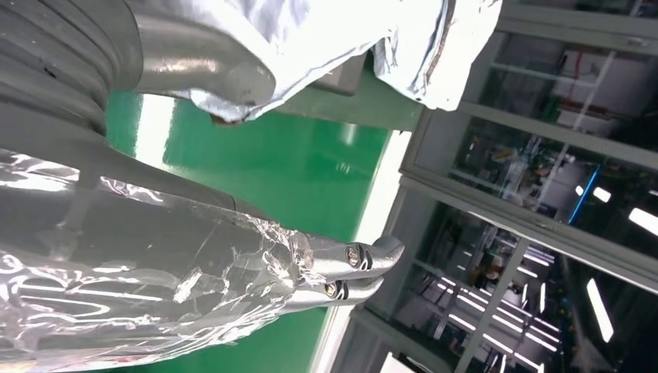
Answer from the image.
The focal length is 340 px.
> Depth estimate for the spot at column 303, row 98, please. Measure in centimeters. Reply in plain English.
That's 40.0 centimeters.
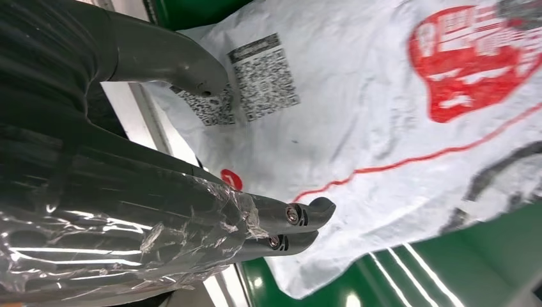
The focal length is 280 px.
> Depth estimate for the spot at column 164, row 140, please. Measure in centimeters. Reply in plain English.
That's 19.6 centimeters.
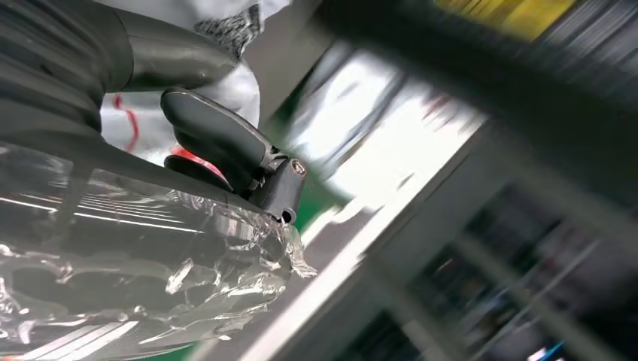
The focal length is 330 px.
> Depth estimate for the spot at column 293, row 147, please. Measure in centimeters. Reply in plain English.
That's 45.9 centimeters.
